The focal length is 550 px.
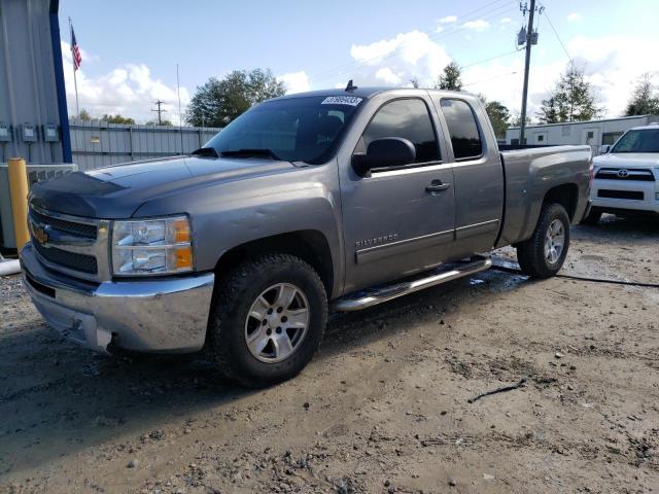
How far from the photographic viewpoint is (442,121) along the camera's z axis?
15.2ft

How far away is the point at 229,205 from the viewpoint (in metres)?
3.12

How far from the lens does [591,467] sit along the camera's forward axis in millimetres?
2676

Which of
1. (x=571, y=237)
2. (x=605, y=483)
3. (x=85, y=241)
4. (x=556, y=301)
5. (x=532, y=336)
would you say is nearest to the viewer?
(x=605, y=483)

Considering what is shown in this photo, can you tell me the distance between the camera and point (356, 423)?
310 cm

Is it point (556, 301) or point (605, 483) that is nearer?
point (605, 483)

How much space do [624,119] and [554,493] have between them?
30.7 metres

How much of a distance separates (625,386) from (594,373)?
227mm

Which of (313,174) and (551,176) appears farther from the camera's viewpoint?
(551,176)

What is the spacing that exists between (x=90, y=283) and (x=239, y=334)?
2.89 ft

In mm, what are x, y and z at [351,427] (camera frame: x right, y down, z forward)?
(123, 1002, 3057)

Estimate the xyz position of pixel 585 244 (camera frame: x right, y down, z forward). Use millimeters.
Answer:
(3948, -40, 8508)

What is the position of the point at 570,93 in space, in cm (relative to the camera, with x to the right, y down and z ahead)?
(1981, -1263, 4525)

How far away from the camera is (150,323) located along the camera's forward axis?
294 cm

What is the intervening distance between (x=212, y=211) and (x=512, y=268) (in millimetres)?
4520

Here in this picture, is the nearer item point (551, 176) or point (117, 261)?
point (117, 261)

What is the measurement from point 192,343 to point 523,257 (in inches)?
161

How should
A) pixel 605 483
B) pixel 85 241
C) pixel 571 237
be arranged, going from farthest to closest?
pixel 571 237 > pixel 85 241 > pixel 605 483

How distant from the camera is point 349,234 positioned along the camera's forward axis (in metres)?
3.76

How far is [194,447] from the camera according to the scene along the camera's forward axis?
2.88 metres

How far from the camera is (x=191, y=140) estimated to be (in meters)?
16.3

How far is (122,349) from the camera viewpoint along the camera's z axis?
3.09m

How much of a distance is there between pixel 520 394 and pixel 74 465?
2550 millimetres
